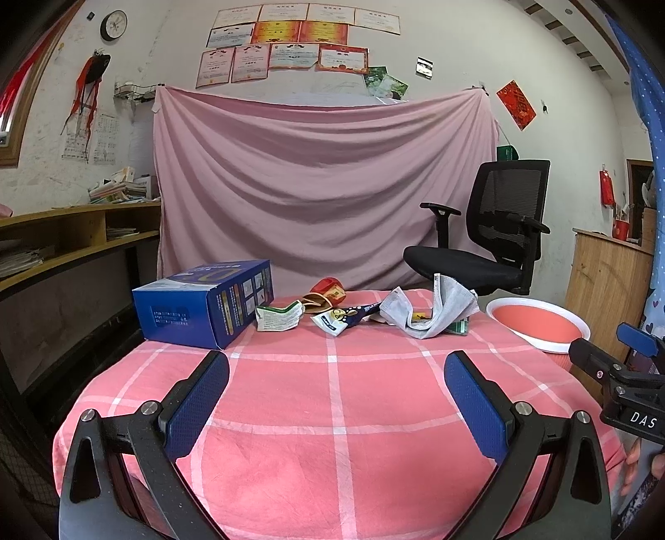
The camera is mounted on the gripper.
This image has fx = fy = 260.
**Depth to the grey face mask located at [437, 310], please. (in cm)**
32.6 cm.

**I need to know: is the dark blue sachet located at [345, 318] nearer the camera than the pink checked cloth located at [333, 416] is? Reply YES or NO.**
NO.

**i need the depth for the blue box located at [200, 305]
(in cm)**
24.5 cm.

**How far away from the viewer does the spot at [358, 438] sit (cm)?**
15.7 cm.

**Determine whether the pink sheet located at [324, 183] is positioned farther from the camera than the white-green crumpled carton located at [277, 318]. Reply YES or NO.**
YES.

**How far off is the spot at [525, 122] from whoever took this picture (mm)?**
1150 mm.

